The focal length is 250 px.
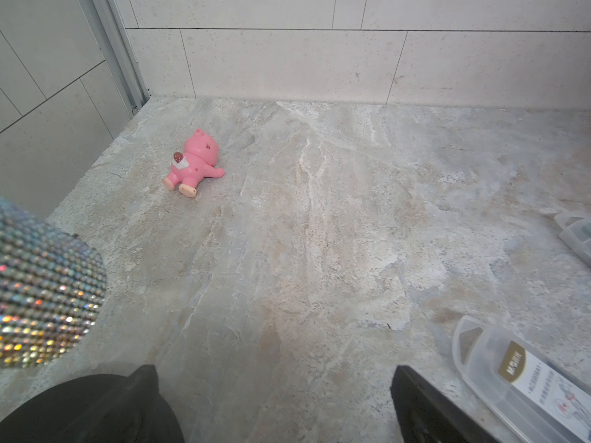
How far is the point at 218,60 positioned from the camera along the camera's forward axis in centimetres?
37.6

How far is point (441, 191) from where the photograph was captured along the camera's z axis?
0.253 meters

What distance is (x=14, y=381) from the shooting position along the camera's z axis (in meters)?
0.129

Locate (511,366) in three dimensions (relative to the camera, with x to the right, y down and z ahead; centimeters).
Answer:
(11.8, 7.5, 14.4)

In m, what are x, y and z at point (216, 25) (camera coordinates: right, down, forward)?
(-0.113, -0.260, 0.354)

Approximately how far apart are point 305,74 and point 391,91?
132 mm

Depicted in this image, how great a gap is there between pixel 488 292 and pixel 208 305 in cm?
19.9

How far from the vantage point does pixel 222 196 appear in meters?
0.235

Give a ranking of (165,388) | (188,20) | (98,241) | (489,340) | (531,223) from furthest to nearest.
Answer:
(188,20) → (531,223) → (98,241) → (489,340) → (165,388)

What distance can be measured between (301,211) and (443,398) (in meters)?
0.168

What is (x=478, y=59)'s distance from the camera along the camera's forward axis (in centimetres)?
36.9

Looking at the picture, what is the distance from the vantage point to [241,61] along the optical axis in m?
0.376

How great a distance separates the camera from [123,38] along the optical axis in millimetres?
320

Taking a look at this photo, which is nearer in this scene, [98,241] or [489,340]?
[489,340]

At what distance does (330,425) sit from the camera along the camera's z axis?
131 millimetres

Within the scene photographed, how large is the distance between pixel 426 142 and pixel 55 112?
41.2 cm

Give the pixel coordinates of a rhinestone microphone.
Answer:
[7, 288]

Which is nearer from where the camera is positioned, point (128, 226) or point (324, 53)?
point (128, 226)
